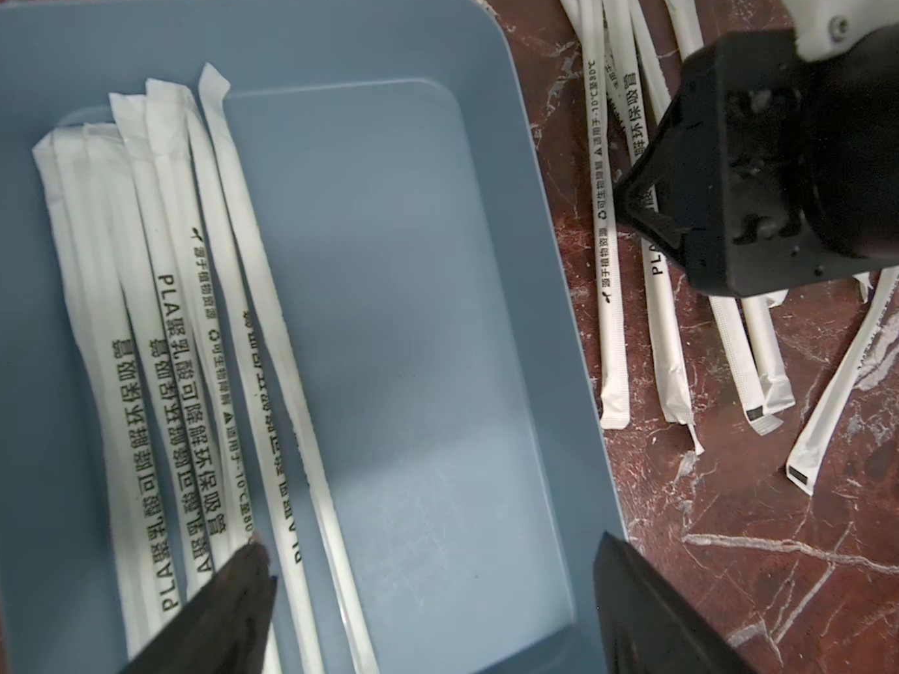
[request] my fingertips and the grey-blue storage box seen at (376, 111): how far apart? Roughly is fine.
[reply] Approximately 7 inches
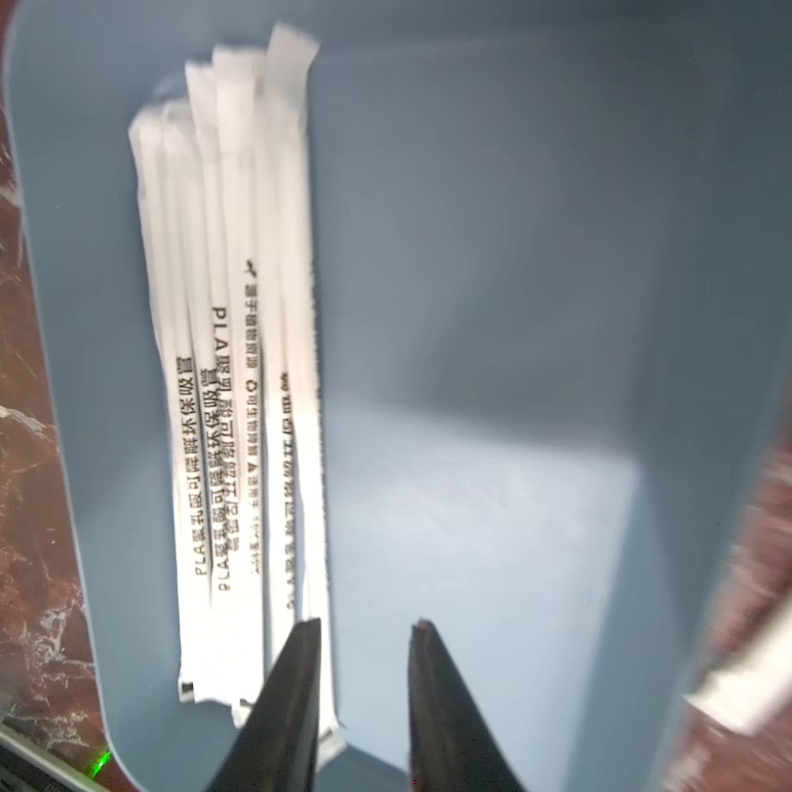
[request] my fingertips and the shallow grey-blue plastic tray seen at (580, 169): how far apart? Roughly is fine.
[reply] Approximately 5 inches
